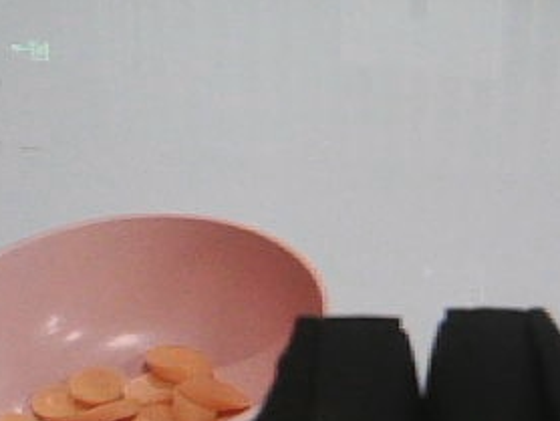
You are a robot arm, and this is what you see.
Measured from the camera, the closer of the surface at column 309, row 321 and the surface at column 91, row 327 is the surface at column 309, row 321.
In this photo, of the surface at column 323, row 188 and the surface at column 95, row 285, the more distant one is the surface at column 323, row 188.
The distance between the camera and the surface at column 21, row 289 comes out to 39.4cm.
The camera is separated from the surface at column 103, row 347 by 40.8cm.
